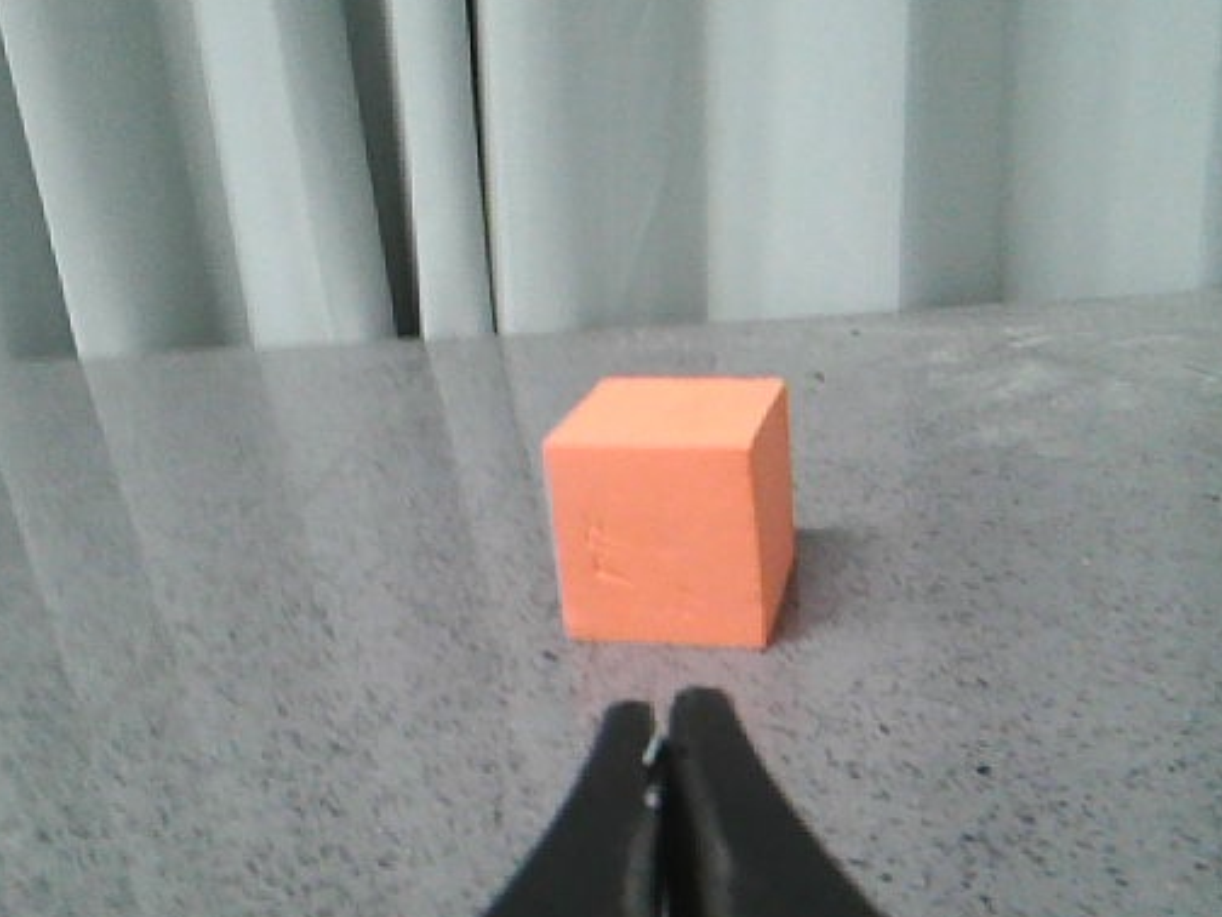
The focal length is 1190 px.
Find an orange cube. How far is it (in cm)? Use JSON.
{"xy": [665, 469], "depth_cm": 32.4}
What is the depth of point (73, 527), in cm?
46.8
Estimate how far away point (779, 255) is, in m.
0.662
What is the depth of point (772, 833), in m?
0.087
